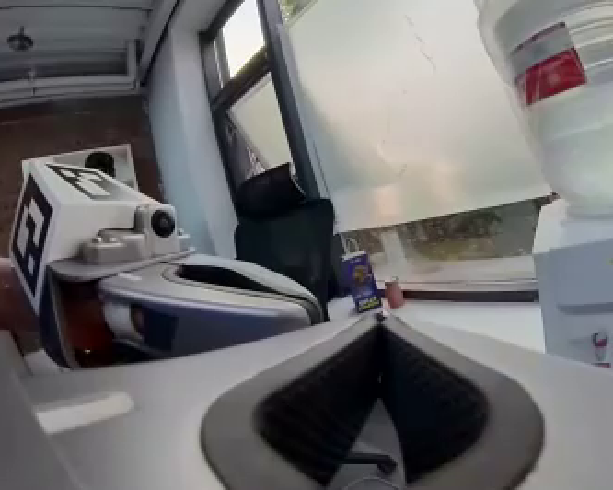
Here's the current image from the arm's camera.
Taking depth into account, pixel (580, 139) and pixel (297, 277) are 38.6 inches apart.
The z-distance from the camera to pixel (501, 233) is 38.0 inches.
For pixel (151, 310) versus pixel (411, 231), the deeper object is pixel (411, 231).
Checking pixel (385, 308) against pixel (297, 277), the farther from the camera turns out to be pixel (385, 308).
Pixel (580, 139) sits 9.9 inches from the camera.
